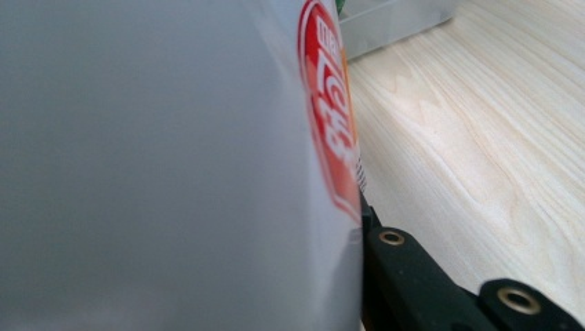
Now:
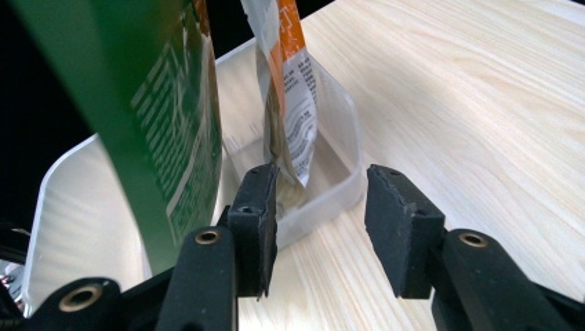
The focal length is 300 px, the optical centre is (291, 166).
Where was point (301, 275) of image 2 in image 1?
[404, 62]
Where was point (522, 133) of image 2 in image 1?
out of view
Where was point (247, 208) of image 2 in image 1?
on the gripper
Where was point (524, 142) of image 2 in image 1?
out of view
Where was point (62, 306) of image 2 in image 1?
on the gripper
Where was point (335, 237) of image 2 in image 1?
[431, 41]
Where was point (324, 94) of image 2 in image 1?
out of view
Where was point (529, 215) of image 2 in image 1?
out of view
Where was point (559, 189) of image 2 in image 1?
out of view
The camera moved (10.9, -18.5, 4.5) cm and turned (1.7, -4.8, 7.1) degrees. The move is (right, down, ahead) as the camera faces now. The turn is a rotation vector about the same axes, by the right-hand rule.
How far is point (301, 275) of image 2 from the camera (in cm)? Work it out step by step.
Match in image 1: (404, 62)
Lens distortion: small
Corrected for the turn = (404, 62) rotated by (-1.7, 4.8, -7.1) degrees = (419, 54)
Shift in y = 54 − 275 = -221 px
Pixels from centre = 54 − 166 = -112 px
Depth = (focal length × move down − pixels from centre × move ahead) / shift = (300 × (-18.5) − (-112) × 4.5) / (-221) = (-5550 − (-504)) / (-221) = -5046 / (-221) = 22.8 cm
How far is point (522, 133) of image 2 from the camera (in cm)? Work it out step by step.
Match in image 1: out of view, so can't triangulate
Depth by eye ≈ 22.7 cm
